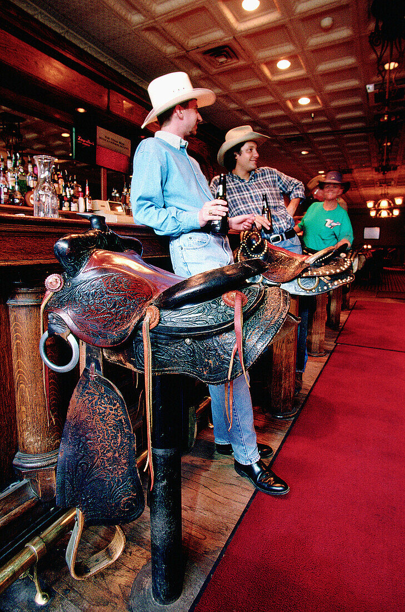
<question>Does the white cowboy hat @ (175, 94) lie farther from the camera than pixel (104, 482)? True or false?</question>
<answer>true</answer>
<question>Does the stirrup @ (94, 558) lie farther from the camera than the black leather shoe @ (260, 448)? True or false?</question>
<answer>false</answer>
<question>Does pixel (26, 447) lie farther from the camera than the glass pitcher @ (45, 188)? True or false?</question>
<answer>false</answer>
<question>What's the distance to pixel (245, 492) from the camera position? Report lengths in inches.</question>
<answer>about 56.5 inches</answer>
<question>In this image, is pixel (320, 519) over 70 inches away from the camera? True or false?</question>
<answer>false</answer>
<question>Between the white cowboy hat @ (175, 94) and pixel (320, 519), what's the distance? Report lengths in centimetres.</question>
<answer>about 165.5 centimetres</answer>
